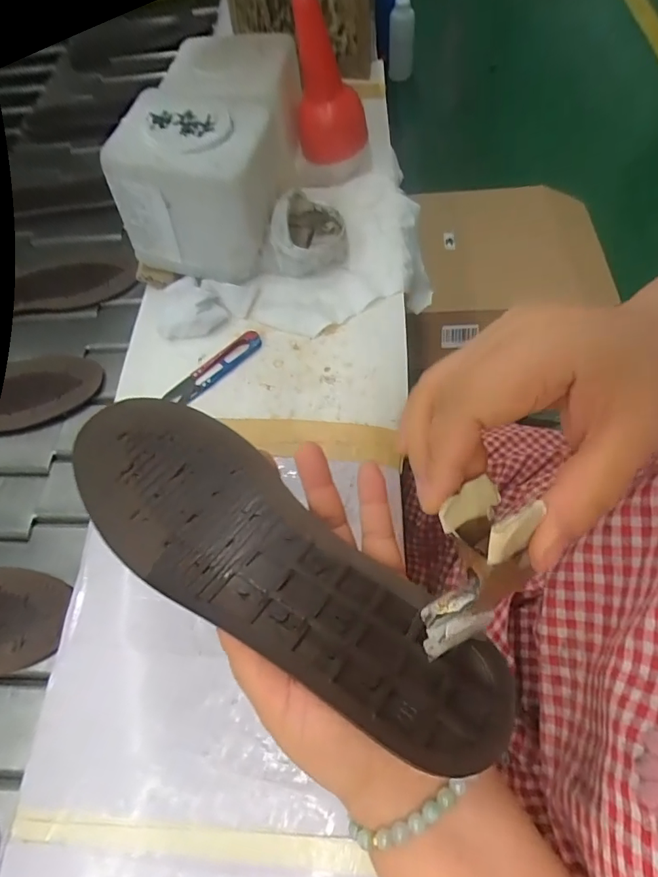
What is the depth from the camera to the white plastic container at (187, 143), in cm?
45.1
